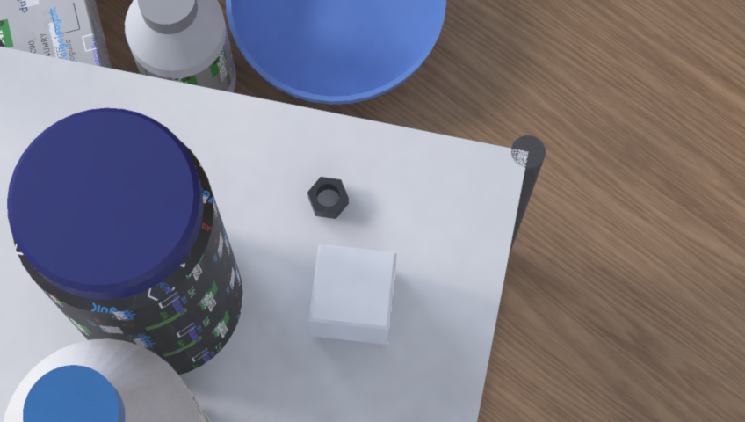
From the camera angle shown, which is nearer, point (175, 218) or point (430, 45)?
point (175, 218)

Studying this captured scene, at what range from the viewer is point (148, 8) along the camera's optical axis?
76.5cm

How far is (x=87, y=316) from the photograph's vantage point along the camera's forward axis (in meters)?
0.517

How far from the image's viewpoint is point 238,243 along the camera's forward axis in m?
0.650

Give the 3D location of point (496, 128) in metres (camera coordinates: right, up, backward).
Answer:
(0.073, 0.048, -0.865)

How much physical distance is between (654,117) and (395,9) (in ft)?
0.545

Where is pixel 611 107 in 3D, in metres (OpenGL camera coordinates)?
(0.141, 0.061, -0.869)

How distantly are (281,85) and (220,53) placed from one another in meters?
0.041

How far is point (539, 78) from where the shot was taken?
2.869ft

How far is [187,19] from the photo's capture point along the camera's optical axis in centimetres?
76.9

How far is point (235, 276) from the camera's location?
0.602m

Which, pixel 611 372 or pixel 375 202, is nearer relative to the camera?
pixel 375 202

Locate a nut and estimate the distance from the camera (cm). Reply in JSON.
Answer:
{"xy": [328, 185], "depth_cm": 65.2}

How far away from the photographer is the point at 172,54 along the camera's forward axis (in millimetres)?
785

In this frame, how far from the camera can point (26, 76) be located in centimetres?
67.2

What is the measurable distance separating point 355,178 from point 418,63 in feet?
0.623

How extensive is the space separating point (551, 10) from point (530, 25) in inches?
0.65

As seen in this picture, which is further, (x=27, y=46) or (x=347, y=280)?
(x=27, y=46)
